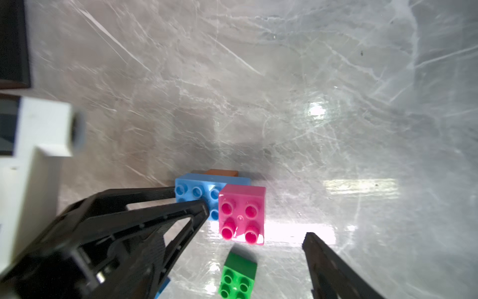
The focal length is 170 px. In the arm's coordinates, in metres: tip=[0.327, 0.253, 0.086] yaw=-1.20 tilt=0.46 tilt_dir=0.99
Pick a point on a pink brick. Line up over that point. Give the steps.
Pink brick: at (241, 199)
Where the gripper would land: (241, 225)
Gap right in the image ≈ 0.000 m
Gap up in the image ≈ 0.016 m
Image right, in the arm's axes = (cos(yaw), sin(yaw)) = (cos(-1.20), sin(-1.20)) = (0.362, -0.932)
Image up, in the arm's axes = (-sin(yaw), cos(yaw)) = (0.932, 0.362)
Move = gap right · image right + gap up · image up = 0.000 · (0.362, -0.932) + 0.016 · (0.932, 0.362) = (0.015, 0.006) m
New position = tip + move = (0.327, 0.253) + (0.015, 0.006) = (0.342, 0.259) m
Distance to move = √(0.015² + 0.006²) = 0.016 m
Lined up before moving (within 0.02 m)? 0.016 < 0.02, so yes
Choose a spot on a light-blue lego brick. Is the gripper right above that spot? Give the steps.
Light-blue lego brick: at (196, 186)
Where the gripper would land: (241, 225)
Gap right in the image ≈ -0.042 m
Gap up in the image ≈ 0.015 m
Image right, in the arm's axes = (cos(yaw), sin(yaw)) = (cos(-1.20), sin(-1.20)) = (0.362, -0.932)
Image up, in the arm's axes = (-sin(yaw), cos(yaw)) = (0.932, 0.362)
Move = gap right · image right + gap up · image up = -0.042 · (0.362, -0.932) + 0.015 · (0.932, 0.362) = (-0.001, 0.045) m
New position = tip + move = (0.327, 0.253) + (-0.001, 0.045) = (0.326, 0.298) m
Distance to move = √((-0.001)² + 0.045²) = 0.045 m
Lined up (within 0.02 m)? 0.045 ≥ 0.02, so no
